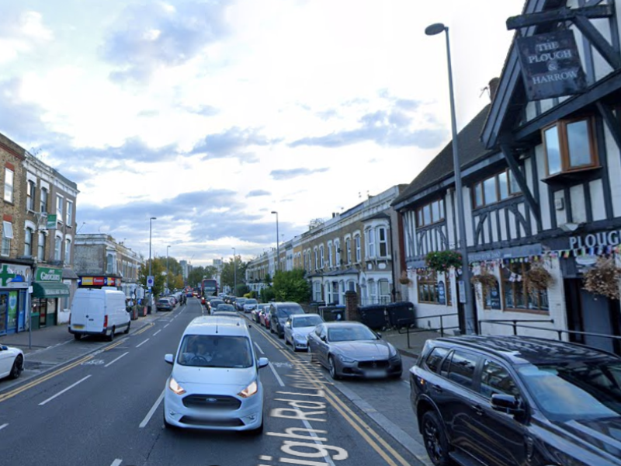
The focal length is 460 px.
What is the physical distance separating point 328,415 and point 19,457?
503cm

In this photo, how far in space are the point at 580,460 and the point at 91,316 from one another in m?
22.3

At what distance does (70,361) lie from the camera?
645 inches

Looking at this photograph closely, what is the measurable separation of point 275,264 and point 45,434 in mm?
62078

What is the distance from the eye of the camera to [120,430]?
762 centimetres

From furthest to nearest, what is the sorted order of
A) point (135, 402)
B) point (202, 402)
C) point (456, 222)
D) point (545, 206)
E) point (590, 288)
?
1. point (456, 222)
2. point (545, 206)
3. point (590, 288)
4. point (135, 402)
5. point (202, 402)

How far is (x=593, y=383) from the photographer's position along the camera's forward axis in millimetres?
4836

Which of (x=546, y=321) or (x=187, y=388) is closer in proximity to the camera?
(x=187, y=388)

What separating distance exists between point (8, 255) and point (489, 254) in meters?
23.7

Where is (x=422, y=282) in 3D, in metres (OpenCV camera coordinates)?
(5.81, 2.55, 23.64)

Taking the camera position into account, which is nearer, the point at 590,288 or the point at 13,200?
the point at 590,288

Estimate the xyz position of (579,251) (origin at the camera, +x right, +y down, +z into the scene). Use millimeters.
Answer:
(7490, 508, 12711)

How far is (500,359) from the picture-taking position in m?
5.32

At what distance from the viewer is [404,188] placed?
92.0 ft

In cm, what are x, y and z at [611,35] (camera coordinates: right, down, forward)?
(753, -495, 1143)

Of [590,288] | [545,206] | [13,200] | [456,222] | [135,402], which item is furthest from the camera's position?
[13,200]

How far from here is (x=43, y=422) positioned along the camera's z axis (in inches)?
322

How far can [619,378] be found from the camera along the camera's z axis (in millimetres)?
4902

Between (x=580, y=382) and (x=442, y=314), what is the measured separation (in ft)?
55.3

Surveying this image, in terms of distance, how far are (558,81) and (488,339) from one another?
27.0ft

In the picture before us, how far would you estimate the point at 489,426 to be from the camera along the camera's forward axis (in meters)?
4.98

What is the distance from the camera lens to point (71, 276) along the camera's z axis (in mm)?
32844

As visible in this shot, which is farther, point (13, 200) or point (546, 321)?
point (13, 200)
